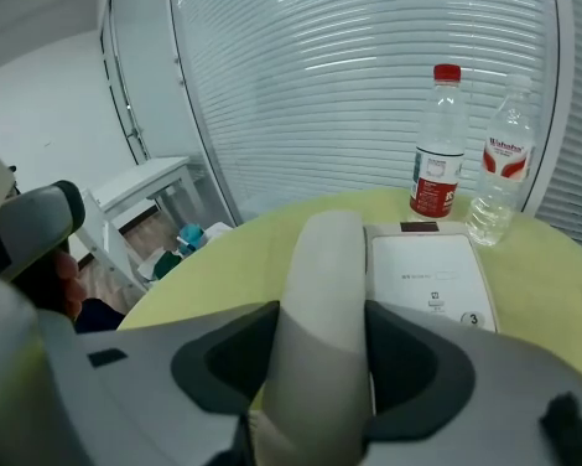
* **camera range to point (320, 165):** 0.52m
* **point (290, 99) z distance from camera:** 0.43m
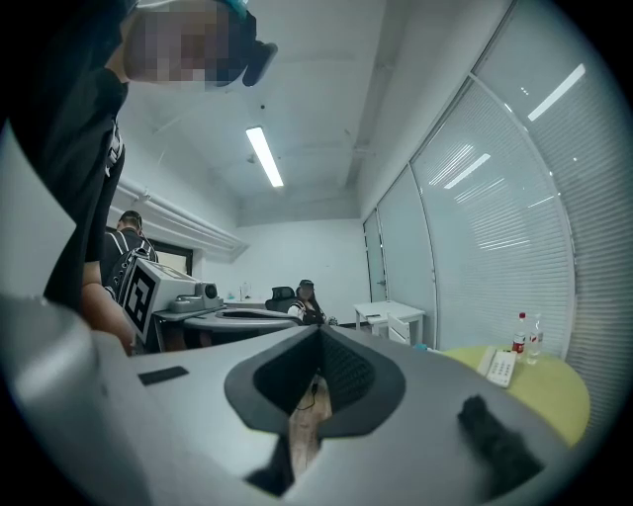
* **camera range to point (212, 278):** 2.78m
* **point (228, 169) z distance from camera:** 2.61m
